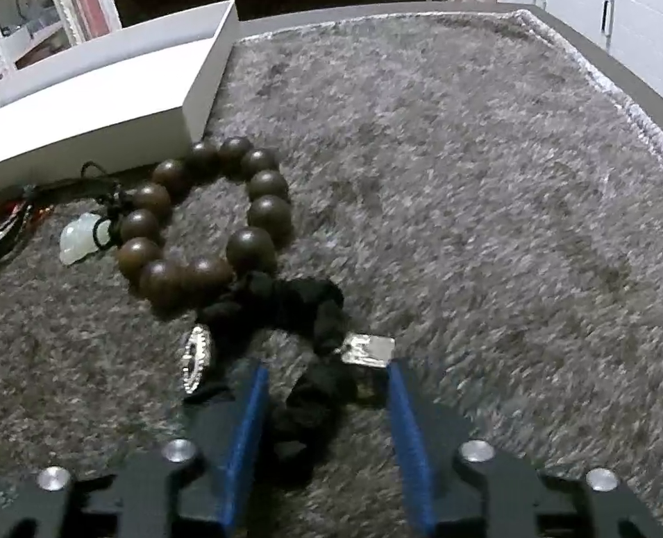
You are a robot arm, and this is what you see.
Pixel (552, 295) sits 14.2 cm from the camera.
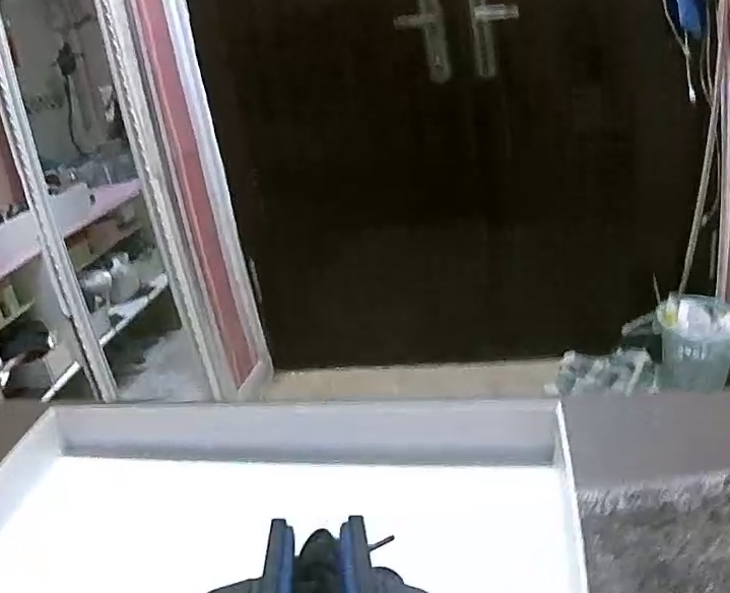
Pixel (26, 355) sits 155.0 cm from the camera.
